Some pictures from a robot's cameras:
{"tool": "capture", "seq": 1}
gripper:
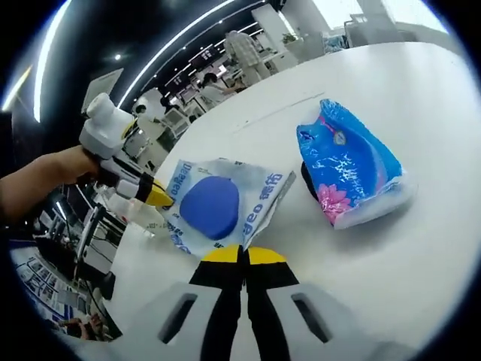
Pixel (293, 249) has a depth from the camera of 0.152m.
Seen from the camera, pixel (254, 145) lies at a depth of 0.380m.
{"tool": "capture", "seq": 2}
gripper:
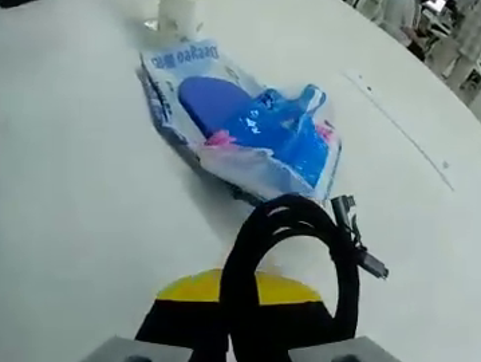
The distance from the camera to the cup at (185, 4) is 0.272m.
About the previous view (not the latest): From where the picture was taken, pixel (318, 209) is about 0.178m away.
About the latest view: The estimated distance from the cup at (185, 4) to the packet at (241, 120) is 0.159m.
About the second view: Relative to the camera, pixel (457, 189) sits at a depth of 0.372m.
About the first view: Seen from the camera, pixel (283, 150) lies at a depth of 0.318m.
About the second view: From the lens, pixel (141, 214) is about 0.200m away.
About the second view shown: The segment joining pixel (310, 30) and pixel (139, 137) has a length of 0.489m.
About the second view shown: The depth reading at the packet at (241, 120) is 0.251m.
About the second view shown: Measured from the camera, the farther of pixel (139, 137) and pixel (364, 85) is pixel (364, 85).
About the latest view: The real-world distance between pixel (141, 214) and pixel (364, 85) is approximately 0.444m.
